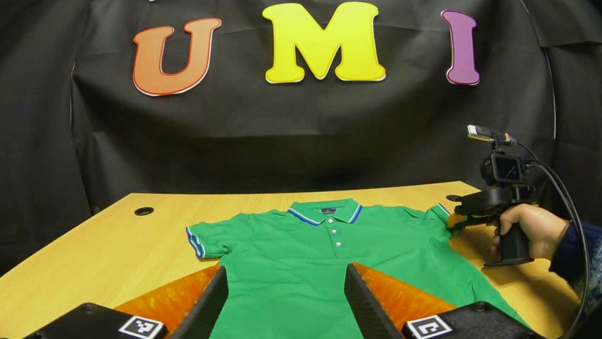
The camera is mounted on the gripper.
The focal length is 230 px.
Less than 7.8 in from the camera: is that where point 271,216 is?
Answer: No
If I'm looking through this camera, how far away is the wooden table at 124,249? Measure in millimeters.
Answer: 315 mm or so.
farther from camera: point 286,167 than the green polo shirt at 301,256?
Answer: Yes
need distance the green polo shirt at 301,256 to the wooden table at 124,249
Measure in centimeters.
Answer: Just about 34.2 cm.
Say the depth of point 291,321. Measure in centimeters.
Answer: About 21.7 cm from the camera.
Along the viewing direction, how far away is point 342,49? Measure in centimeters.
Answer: Roughly 53.6 cm.
